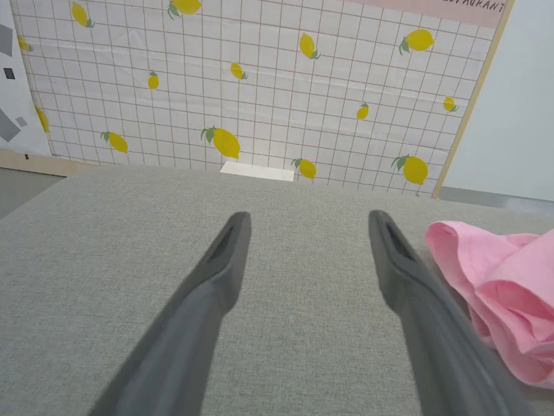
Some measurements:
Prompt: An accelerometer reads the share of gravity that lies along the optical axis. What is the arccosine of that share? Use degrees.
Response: 58

